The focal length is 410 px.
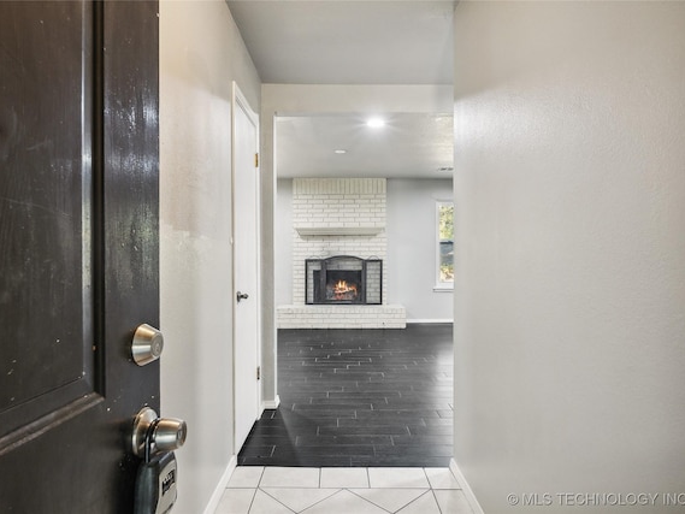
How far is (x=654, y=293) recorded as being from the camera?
0.81m

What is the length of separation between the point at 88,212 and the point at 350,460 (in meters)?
2.21

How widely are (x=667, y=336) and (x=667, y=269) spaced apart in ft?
0.42

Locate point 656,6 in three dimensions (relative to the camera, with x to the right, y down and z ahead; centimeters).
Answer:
(60, -48, 80)

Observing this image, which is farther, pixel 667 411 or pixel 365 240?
pixel 365 240

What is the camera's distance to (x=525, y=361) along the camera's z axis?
1348 mm

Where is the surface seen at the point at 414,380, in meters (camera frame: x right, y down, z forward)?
(0.67, 1.15, 3.86)

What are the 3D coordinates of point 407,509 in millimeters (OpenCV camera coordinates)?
(297, 1155, 1895)

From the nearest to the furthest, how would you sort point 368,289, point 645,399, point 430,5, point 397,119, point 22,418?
point 22,418, point 645,399, point 430,5, point 397,119, point 368,289

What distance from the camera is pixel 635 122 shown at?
2.81ft

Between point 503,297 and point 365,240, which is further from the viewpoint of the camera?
point 365,240

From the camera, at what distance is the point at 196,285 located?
1662mm

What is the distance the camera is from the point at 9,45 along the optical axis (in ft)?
1.31

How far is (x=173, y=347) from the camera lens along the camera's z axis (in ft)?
4.65

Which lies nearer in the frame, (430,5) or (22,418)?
(22,418)

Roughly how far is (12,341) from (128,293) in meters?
0.21

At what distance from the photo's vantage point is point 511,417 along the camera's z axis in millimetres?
1461

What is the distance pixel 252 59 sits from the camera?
2745mm

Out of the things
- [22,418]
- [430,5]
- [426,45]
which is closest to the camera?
[22,418]

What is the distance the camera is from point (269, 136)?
10.2 feet

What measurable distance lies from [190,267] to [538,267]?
123cm

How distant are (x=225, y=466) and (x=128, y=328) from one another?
1.77 m

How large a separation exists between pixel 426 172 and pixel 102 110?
6.19 meters
